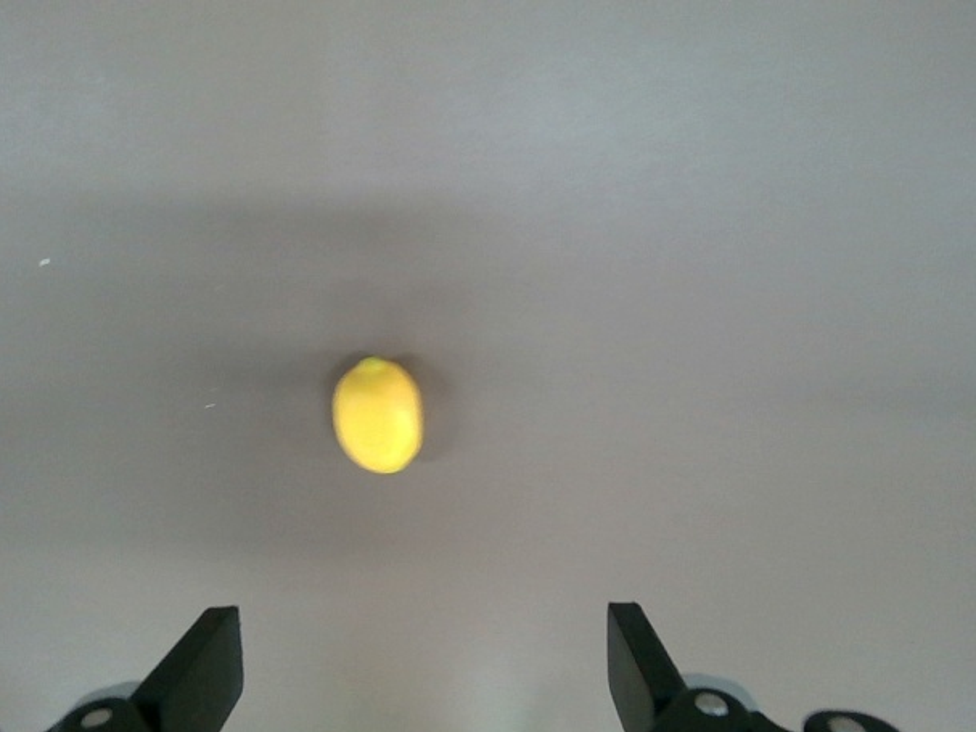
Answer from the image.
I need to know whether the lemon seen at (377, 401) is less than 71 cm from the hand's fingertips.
yes

